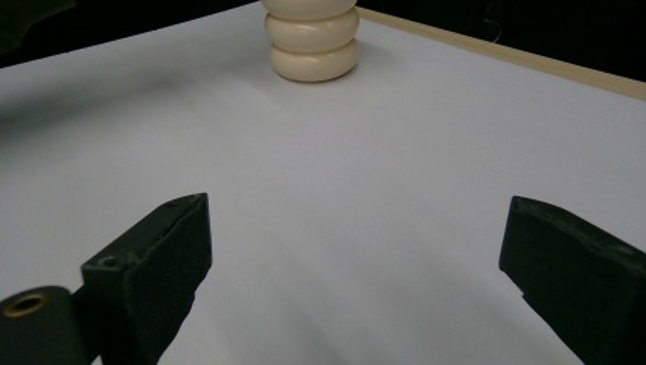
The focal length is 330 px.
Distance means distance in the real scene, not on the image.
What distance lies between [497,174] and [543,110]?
104 mm

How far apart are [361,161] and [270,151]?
0.078 m

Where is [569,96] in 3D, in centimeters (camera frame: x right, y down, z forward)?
(22.7, -7.9, 30.2)

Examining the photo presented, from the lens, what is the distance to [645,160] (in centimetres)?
23.6

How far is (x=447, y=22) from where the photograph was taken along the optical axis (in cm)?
149.1

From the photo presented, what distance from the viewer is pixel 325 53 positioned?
34.7 centimetres

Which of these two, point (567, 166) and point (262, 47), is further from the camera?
point (262, 47)

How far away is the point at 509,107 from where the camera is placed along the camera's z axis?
29.9 cm

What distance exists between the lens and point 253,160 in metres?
0.272

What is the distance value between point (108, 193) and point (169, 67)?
229 millimetres

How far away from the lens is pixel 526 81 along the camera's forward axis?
32.8cm

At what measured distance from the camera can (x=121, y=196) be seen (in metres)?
0.252

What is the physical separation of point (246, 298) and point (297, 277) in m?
0.031

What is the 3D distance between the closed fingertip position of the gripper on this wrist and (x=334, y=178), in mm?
136

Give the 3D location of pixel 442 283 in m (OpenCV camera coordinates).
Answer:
(0.066, 0.056, 0.180)

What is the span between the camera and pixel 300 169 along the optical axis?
0.259 m

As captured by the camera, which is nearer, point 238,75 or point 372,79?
point 372,79

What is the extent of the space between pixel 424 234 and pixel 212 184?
0.158 metres

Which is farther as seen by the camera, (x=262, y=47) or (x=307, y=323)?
(x=262, y=47)

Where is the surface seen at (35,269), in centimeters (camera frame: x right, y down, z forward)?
(-18.2, 5.6, 20.9)

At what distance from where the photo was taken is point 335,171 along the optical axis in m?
0.254

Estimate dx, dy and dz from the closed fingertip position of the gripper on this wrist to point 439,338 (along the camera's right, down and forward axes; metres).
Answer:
(0.048, 0.070, 0.048)

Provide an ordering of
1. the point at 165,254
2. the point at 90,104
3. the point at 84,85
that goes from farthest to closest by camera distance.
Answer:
the point at 84,85
the point at 90,104
the point at 165,254

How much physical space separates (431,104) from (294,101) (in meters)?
0.134

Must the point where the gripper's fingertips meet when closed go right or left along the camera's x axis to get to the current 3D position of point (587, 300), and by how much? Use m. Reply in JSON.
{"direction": "right", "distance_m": 0.045}

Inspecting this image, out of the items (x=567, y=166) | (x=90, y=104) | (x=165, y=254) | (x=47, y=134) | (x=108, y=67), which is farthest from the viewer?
(x=108, y=67)

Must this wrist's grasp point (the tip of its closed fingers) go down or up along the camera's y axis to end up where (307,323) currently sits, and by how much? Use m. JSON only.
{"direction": "down", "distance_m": 0.066}
